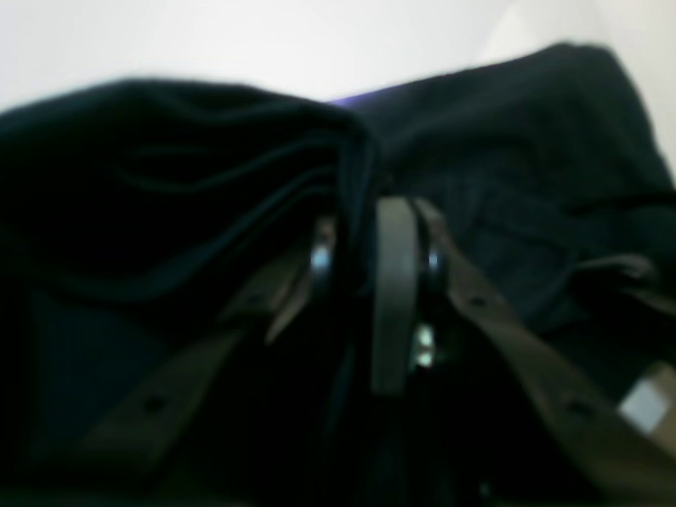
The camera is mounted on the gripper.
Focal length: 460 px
**Question:** Quick one: pixel (x=247, y=76) nearer the lens than pixel (x=51, y=68)? Answer yes or no.
**Answer:** no

**Question:** Pixel (x=163, y=44) or pixel (x=176, y=396), farther from camera?
**Answer:** pixel (x=163, y=44)

**Question:** How far is pixel (x=183, y=63) from me, looking through this camera? (Unit: mm)
**Answer:** 217 mm

**Question:** What distance separates pixel (x=154, y=34) from the camera? (Unit: mm)
**Answer:** 216 mm

